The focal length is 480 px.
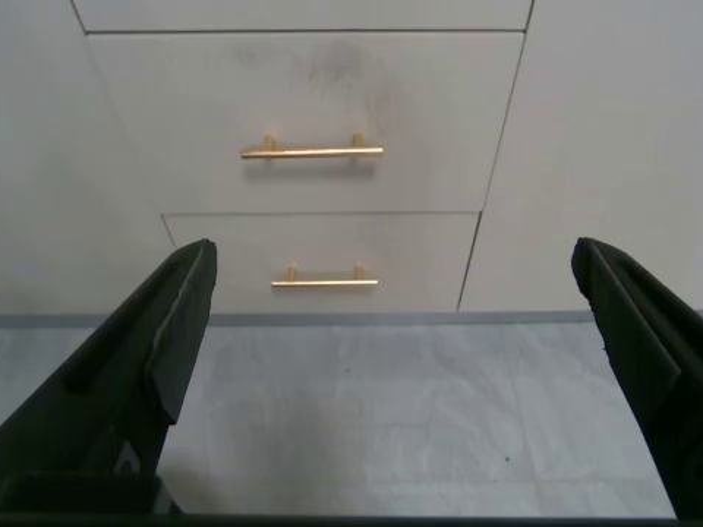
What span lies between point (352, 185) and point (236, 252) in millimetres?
206

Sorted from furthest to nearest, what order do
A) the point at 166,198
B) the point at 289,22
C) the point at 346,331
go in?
the point at 346,331 > the point at 166,198 > the point at 289,22

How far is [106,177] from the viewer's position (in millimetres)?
578

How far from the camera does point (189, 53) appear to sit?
0.457 meters

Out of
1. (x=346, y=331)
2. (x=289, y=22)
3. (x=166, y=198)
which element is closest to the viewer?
(x=289, y=22)

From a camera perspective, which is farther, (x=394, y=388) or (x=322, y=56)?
(x=394, y=388)

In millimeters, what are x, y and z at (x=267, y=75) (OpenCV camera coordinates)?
(-83, -187, 476)

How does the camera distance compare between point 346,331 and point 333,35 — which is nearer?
point 333,35

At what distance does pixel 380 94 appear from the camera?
0.494 m

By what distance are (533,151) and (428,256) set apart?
216 mm

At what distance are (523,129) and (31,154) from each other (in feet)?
1.826

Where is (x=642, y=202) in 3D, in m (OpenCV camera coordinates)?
(0.389, -0.081, 0.629)

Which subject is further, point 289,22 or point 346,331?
point 346,331

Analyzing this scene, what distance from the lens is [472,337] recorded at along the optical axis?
0.836 meters

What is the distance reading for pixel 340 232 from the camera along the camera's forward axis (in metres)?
0.658

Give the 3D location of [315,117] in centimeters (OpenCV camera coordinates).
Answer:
(-3.8, -15.6, 51.5)

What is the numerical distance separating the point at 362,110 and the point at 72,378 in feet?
1.522

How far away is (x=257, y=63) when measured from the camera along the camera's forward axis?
18.34 inches

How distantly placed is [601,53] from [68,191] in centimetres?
61.7

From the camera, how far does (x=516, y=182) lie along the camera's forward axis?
1.942ft

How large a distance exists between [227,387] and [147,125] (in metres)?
0.431

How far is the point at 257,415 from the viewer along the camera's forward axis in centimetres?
74.4

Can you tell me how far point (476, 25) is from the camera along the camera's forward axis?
0.440 metres
